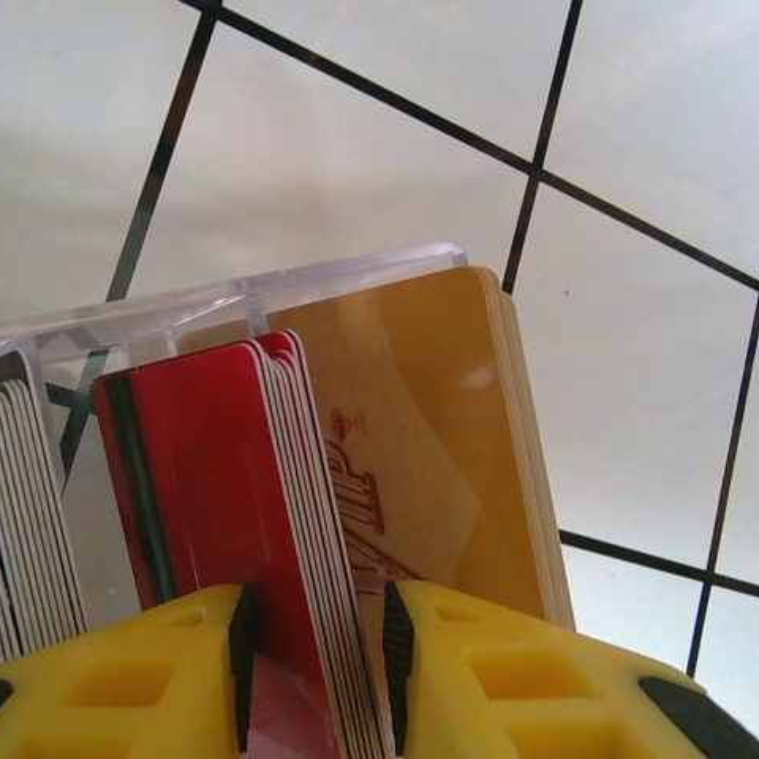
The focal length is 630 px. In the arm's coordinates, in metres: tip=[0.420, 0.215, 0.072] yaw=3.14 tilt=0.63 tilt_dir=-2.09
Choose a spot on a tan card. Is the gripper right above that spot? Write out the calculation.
Tan card: at (435, 411)
Spot straight below the gripper: (321, 616)
Offset right in the image ≈ 0.016 m
Offset up in the image ≈ 0.030 m
Image right, in the arm's axes = (cos(yaw), sin(yaw)) = (cos(3.14), sin(3.14)) = (-1.000, 0.002)
Image up, in the arm's axes = (-sin(yaw), cos(yaw)) = (-0.002, -1.000)
Move = offset right * image right + offset up * image up = 0.016 * (-1.000, 0.002) + 0.030 * (-0.002, -1.000) = (-0.016, -0.030) m
New position = tip + move = (0.420, 0.215) + (-0.016, -0.030) = (0.404, 0.185) m
Distance to move = sqrt((-0.016)^2 + (-0.030)^2) = 0.034 m
Lined up (within 0.02 m)? 0.034 >= 0.02, so no
